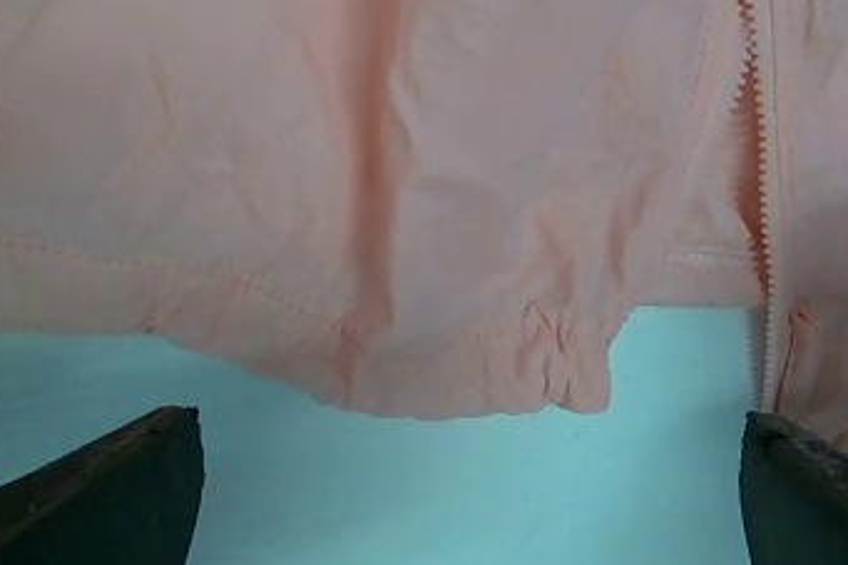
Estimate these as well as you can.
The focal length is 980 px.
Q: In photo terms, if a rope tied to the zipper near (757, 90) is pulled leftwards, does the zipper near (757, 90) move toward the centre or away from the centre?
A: toward the centre
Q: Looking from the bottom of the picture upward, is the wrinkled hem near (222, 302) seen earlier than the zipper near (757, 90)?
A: yes
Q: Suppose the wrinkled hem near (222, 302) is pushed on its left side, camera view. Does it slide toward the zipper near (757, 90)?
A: yes
